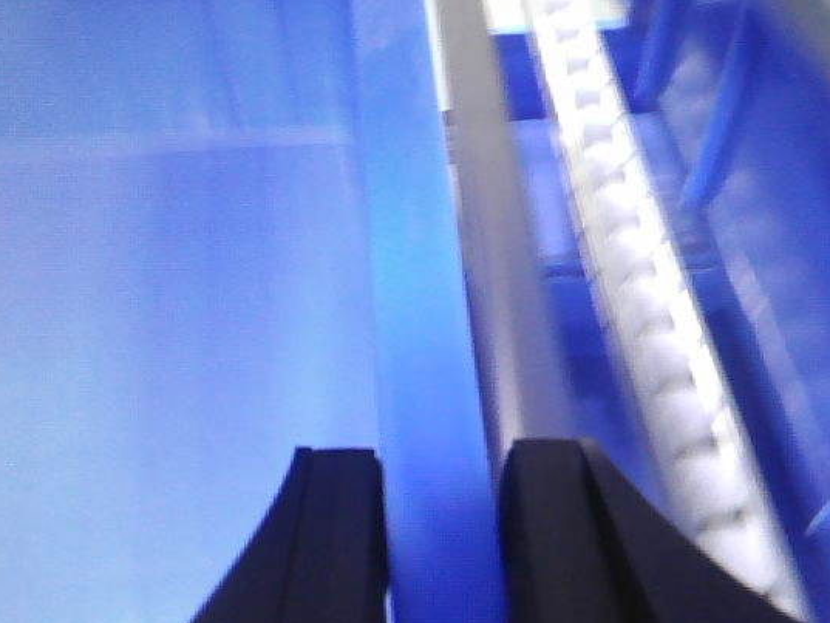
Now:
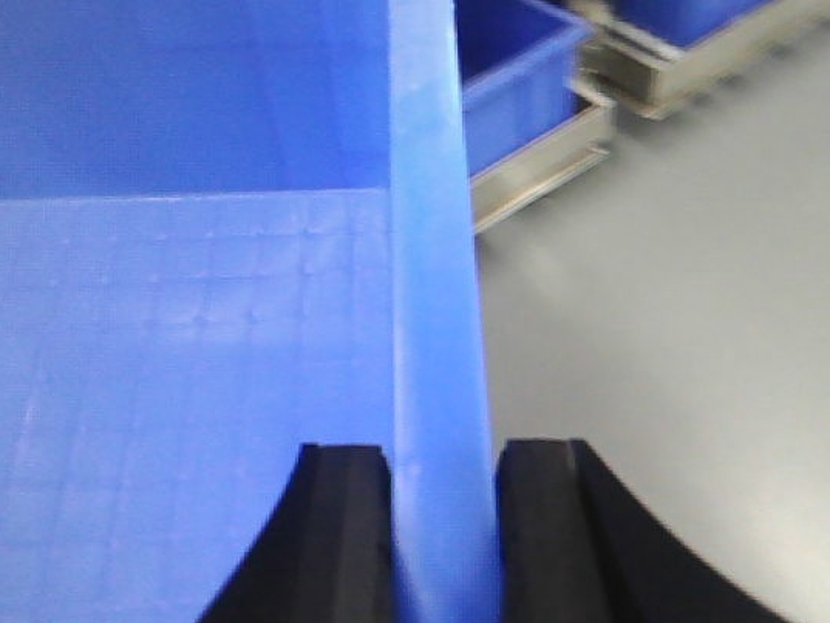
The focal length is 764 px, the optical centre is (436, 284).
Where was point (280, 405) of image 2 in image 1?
[216, 449]
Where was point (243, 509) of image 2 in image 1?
[180, 566]
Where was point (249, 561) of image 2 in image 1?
on the gripper
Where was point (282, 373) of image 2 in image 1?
[217, 409]
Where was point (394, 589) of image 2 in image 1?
on the gripper
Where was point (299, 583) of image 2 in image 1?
on the gripper
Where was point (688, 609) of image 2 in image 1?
on the gripper
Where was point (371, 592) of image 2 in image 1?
on the gripper
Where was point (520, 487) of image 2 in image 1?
on the gripper
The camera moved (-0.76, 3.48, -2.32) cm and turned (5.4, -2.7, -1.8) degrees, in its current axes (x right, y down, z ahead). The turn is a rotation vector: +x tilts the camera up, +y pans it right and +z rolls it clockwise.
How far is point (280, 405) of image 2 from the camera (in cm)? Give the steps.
Same point in image 1: (216, 449)
Lens distortion: small
Without the rotation = (216, 449) rotated by (-5.4, 2.7, 1.8) degrees = (243, 517)
Shift in y = 517 − 405 = 112 px
Pixels from centre = 517 − 284 = 233 px
Depth = (focal length × move down − pixels from centre × move ahead) ÷ shift = (764 × 3.48 − 233 × (-2.32)) ÷ 112 = (2658.72 − (-540.56)) ÷ 112 = 3199.28 ÷ 112 = 28.6 cm
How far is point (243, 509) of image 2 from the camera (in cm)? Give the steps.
Same point in image 1: (180, 566)
Lens distortion: small
Without the rotation = (180, 566) rotated by (-5.4, 2.7, 1.8) degrees = (200, 638)
Shift in y = 638 − 509 = 129 px
Pixels from centre = 638 − 284 = 354 px
Depth = (focal length × move down − pixels from centre × move ahead) ÷ shift = (764 × 3.48 − 354 × (-2.32)) ÷ 129 = (2658.72 − (-821.28)) ÷ 129 = 3480 ÷ 129 = 27.0 cm
